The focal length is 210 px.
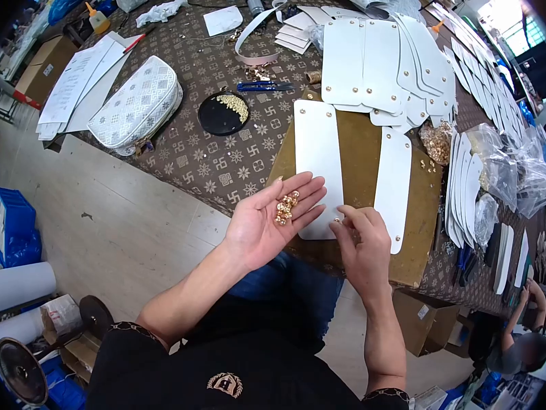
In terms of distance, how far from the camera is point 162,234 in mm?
1031

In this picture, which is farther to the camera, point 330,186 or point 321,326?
point 321,326

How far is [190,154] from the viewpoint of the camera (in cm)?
36.4

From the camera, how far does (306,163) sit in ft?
1.212

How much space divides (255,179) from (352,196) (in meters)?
0.183

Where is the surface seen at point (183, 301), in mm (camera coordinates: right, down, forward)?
(-136, 146, 273)

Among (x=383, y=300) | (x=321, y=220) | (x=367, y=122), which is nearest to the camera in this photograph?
(x=383, y=300)

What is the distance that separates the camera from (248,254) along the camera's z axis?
27.2cm

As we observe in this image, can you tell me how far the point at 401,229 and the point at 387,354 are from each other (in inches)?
9.83

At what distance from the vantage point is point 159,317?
26.9 cm

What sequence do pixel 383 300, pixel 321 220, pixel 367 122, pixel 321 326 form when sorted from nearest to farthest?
pixel 383 300
pixel 321 220
pixel 367 122
pixel 321 326

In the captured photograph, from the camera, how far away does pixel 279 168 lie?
14.39 inches

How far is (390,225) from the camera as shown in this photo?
366 millimetres

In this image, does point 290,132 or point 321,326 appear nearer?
point 290,132

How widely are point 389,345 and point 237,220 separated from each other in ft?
1.106

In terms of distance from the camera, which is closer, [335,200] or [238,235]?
[238,235]

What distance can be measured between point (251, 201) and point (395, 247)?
29.7 cm

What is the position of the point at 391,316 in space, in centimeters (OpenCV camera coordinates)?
(19.3, 17.9, 26.4)

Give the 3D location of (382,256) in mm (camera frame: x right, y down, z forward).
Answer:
(151, 70, 254)

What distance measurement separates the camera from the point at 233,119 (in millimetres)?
372

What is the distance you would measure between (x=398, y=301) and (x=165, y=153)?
1359 mm

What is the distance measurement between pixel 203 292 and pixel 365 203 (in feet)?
1.053

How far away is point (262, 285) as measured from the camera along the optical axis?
43.9 centimetres
